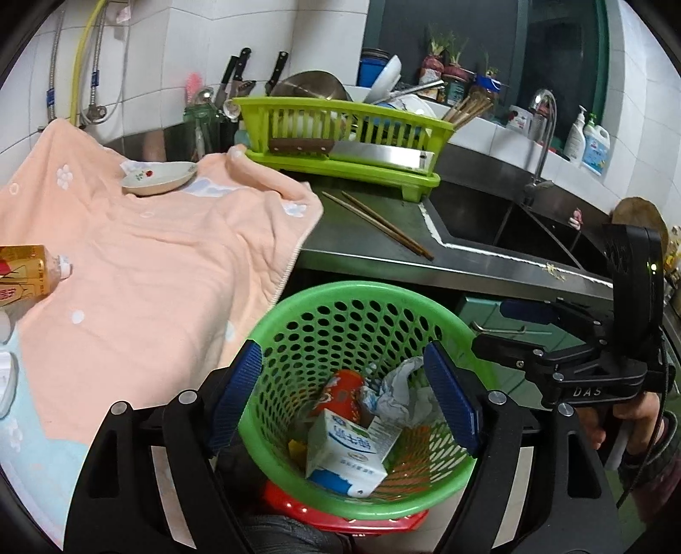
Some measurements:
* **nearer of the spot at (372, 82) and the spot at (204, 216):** The spot at (204, 216)
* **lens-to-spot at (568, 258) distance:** 18.4 inches
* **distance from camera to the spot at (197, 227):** 12.2 inches
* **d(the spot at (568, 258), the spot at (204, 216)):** 30.2 inches
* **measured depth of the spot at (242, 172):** 17.9 inches
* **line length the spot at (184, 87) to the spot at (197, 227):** 21.4 inches
